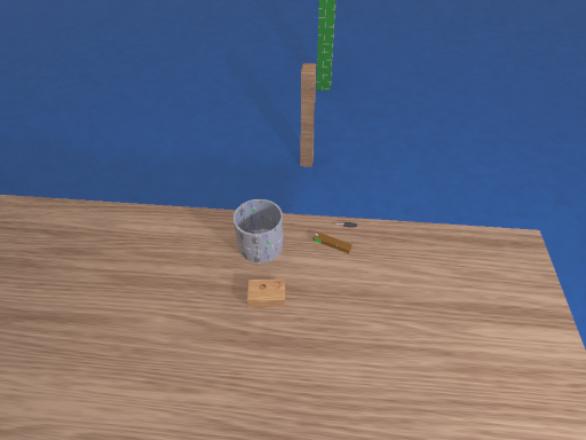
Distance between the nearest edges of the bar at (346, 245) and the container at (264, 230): 6.2 cm
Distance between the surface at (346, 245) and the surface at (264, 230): 17.5 cm
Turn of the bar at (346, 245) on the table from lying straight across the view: 27 degrees
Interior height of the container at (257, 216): 8.4 cm
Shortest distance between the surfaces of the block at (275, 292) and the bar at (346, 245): 12.7 cm
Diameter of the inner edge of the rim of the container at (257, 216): 8.8 cm
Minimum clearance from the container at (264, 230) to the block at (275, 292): 5.5 cm
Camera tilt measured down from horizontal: 47 degrees
